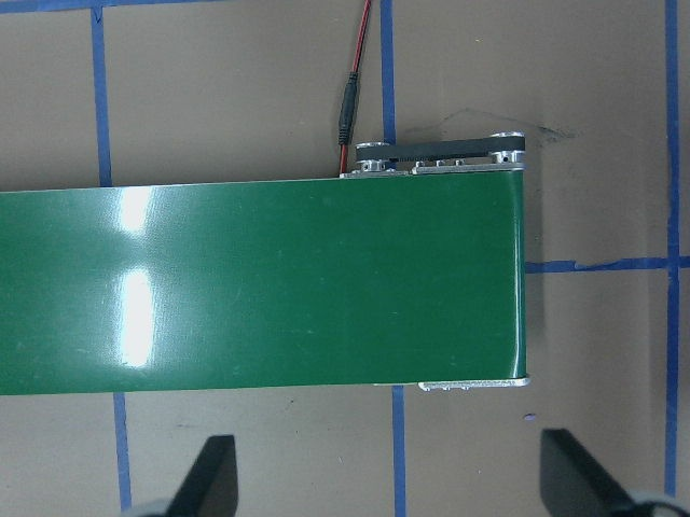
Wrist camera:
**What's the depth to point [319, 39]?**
16.4 inches

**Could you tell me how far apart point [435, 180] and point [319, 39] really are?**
6.5 inches

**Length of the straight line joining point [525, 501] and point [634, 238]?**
9.8 inches

